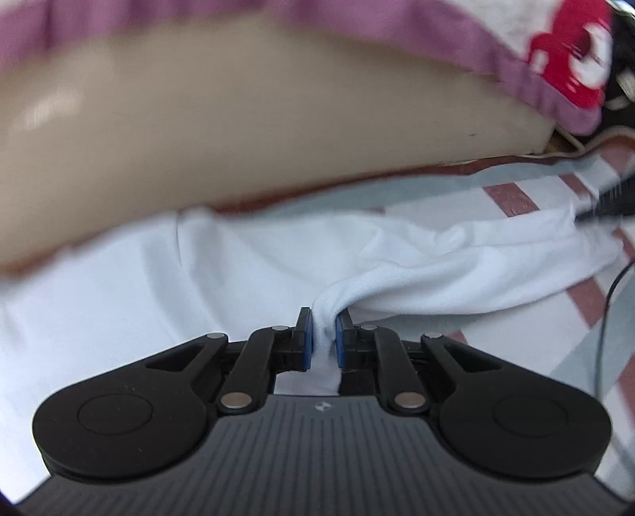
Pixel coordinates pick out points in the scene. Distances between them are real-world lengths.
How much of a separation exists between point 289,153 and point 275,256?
4.79 inches

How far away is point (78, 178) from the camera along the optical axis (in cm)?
20.5

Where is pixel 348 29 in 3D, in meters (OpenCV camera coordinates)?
(0.024, -0.179, 0.192)

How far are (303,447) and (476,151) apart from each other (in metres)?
0.458

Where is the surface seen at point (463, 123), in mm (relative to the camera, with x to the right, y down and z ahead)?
(199, -174, 348)

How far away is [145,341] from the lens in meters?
0.168

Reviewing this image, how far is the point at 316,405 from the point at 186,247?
0.191 meters

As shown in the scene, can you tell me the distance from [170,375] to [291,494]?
45 millimetres

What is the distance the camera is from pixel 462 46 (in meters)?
0.229

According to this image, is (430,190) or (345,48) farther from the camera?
(430,190)

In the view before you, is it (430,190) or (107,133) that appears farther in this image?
(430,190)

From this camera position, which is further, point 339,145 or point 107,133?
point 339,145

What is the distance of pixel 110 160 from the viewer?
0.212m

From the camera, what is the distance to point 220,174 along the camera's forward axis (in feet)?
0.906

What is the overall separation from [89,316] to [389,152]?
0.352 metres

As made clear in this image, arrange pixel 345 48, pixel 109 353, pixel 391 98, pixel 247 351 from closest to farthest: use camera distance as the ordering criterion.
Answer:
pixel 247 351
pixel 109 353
pixel 345 48
pixel 391 98

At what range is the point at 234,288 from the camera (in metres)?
0.204

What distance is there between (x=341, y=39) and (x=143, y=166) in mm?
212

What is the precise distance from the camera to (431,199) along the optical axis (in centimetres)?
31.0

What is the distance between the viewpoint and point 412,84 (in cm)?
28.0

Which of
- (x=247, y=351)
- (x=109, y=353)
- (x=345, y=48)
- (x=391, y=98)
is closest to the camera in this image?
(x=247, y=351)

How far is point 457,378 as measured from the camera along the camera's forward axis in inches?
2.59

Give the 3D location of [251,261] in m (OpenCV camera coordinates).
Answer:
(-0.051, 0.008, 0.221)
